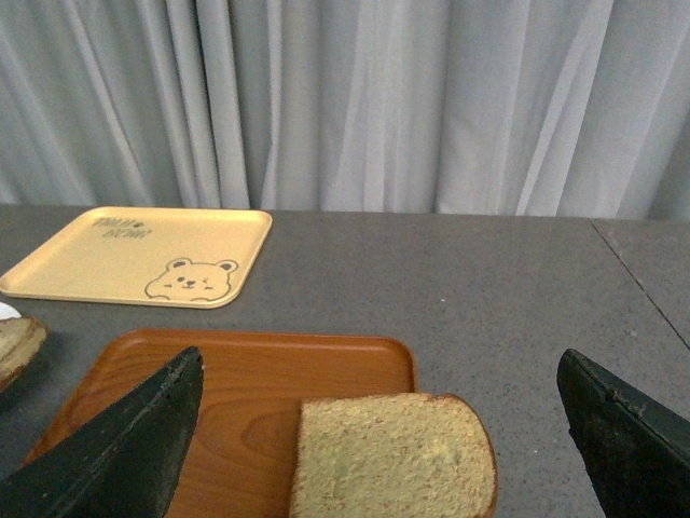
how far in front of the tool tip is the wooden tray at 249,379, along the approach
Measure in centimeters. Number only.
21.9

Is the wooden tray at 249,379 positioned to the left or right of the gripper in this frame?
left

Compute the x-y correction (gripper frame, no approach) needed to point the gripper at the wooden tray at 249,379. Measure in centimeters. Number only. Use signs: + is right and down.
-9.9, 22.6

